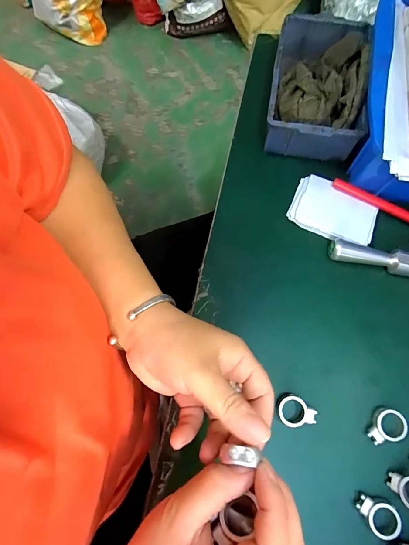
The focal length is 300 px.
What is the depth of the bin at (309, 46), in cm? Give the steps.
Edge pixels: (319, 14), (320, 160)
Real size: about 15.5 cm
Size in the image = sqrt((320 - 319)^2 + (160 - 14)^2) = 146 px
Distance from the camera = focal length * real size / size in the image = 300 * 15.5 / 146 = 31.8 cm
